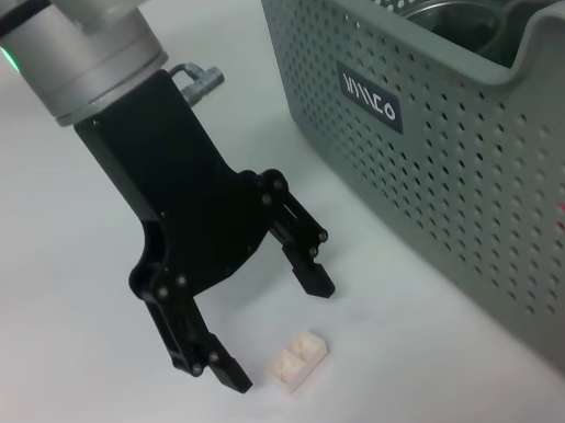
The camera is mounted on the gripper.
- Report the depth value at the block.
- The block sits about 342 mm away.
- Can the hand, opened 40 mm, get around the block? Yes or no?
- yes
- How big is the block along its longest side?
- My estimate is 30 mm.
